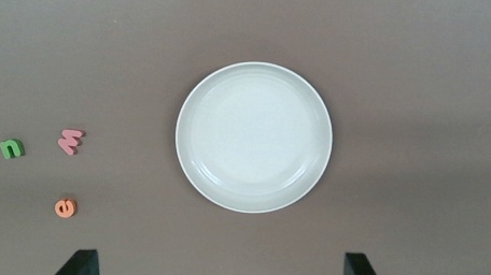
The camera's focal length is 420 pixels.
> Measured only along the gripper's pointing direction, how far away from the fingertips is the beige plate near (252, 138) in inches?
about 15.2 inches
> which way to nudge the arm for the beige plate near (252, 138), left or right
right
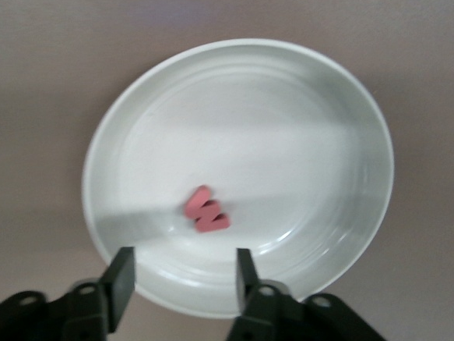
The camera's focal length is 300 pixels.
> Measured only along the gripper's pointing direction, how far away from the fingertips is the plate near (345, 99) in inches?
about 1.2 inches
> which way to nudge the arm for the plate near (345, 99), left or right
right
